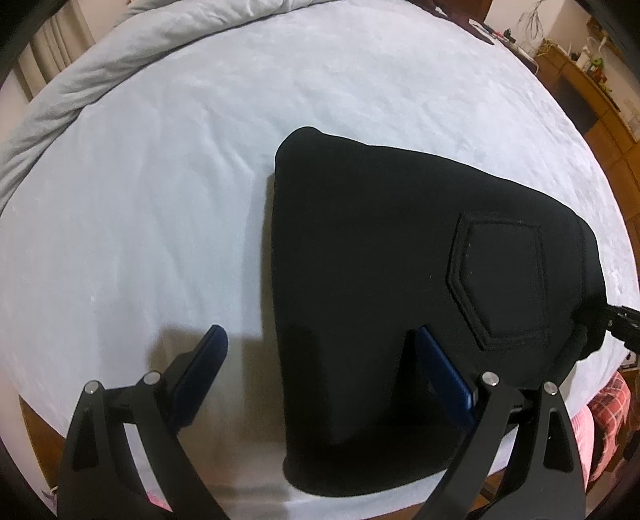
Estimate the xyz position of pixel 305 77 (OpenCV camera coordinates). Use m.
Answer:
(-0.018, -0.258, 0.266)

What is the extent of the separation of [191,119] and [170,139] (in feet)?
0.12

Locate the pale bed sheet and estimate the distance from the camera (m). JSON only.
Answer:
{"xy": [160, 200], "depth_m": 0.180}

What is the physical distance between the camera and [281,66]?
27.5cm

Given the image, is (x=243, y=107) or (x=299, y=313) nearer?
(x=299, y=313)

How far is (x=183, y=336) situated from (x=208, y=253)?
0.06 meters

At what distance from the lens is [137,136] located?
8.12 inches

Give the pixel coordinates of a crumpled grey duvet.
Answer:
(100,68)

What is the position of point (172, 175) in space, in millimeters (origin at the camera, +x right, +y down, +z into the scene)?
(-136, -83, 190)

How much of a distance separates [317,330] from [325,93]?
0.926 feet

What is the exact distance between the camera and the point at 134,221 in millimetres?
171

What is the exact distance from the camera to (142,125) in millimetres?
213

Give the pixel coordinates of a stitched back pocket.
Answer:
[500,280]

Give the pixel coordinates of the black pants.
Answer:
(380, 256)

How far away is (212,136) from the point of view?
0.693 feet

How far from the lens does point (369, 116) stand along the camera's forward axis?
0.25 meters

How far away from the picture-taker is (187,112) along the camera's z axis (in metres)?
0.22

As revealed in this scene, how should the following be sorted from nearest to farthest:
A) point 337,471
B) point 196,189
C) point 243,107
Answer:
point 337,471, point 196,189, point 243,107

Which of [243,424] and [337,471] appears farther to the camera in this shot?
[243,424]

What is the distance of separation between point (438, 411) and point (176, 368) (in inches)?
4.66

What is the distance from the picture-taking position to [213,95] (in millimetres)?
238
